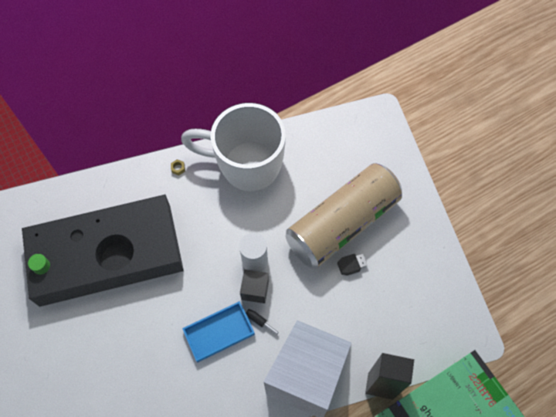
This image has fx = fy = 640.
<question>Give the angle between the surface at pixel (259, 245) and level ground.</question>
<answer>~0 deg.</answer>
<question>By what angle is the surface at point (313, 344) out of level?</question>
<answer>~45 deg.</answer>
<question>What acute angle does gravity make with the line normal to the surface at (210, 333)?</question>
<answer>~0 deg.</answer>
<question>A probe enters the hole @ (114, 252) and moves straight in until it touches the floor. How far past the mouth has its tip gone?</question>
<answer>~1 inch.</answer>
